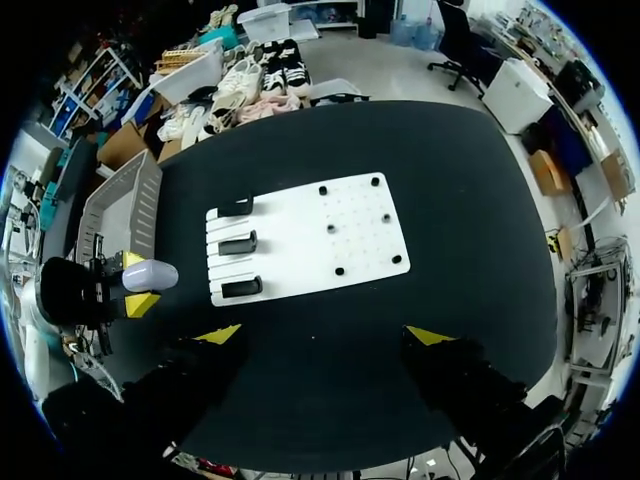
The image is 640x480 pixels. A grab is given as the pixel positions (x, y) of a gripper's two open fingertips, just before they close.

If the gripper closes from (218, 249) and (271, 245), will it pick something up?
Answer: Yes

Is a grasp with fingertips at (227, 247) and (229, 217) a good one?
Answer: No

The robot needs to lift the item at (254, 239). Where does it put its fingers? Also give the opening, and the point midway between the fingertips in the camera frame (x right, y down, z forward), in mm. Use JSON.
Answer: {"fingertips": [[241, 234], [245, 261]], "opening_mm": 41, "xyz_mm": [-118, -5, 293]}

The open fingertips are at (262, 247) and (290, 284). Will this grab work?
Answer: No

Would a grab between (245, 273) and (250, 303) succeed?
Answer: Yes

